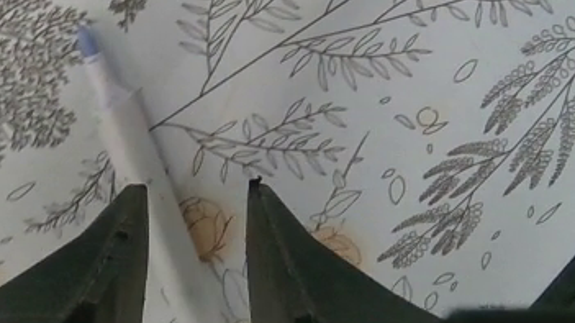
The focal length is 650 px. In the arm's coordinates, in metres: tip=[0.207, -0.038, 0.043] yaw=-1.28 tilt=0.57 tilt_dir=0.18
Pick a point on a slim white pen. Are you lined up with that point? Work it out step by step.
Slim white pen: at (135, 159)
Spot straight below the gripper: (191, 150)
Offset right in the picture ≈ -0.016 m
Offset up in the picture ≈ 0.000 m
Picture right, in the arm's axes = (cos(yaw), sin(yaw)) = (cos(-1.28), sin(-1.28)) = (0.287, -0.958)
Picture up, in the arm's axes = (-sin(yaw), cos(yaw)) = (0.958, 0.287)
Move = offset right * picture right + offset up * picture up = -0.016 * (0.287, -0.958) + 0.000 * (0.958, 0.287) = (-0.005, 0.015) m
Goal = tip + move = (0.207, -0.038) + (-0.005, 0.015) = (0.202, -0.023) m
Distance to move = sqrt((-0.005)^2 + 0.015^2) = 0.016 m
Lined up (within 0.02 m)? 0.016 < 0.02, so yes
